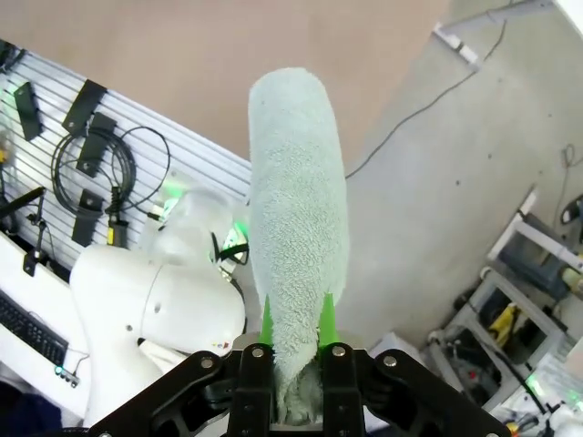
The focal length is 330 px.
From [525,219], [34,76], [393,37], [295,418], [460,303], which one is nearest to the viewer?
[295,418]

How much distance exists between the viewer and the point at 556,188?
1.559 meters

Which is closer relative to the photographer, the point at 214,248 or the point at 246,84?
the point at 246,84

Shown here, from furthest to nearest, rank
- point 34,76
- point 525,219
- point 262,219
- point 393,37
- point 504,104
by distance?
point 525,219 → point 504,104 → point 34,76 → point 393,37 → point 262,219

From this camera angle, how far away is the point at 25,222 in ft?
2.350

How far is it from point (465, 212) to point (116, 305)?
166.6cm

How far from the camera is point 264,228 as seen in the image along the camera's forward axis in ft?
0.495

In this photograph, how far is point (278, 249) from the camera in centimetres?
14.2

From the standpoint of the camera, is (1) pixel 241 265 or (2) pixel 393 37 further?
(1) pixel 241 265

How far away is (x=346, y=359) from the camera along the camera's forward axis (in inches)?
3.89

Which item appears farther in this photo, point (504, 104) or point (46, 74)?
point (504, 104)

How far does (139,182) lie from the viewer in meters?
0.707

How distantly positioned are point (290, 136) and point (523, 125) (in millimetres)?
1836

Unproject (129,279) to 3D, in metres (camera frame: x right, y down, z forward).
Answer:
(-0.204, 0.066, 0.378)

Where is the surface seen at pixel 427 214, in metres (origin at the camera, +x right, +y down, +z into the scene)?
(0.680, -0.064, 1.575)

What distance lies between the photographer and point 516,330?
1.669 m

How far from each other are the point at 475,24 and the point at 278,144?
1.306 meters

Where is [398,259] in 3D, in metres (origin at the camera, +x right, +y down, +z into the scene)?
(0.549, 0.170, 1.653)

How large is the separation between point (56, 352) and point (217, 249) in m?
0.693

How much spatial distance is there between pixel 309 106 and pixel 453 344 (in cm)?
191.0

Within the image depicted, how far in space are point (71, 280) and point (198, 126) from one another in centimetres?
32.6

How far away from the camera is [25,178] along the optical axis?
26.69 inches

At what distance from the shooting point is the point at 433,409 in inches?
3.08
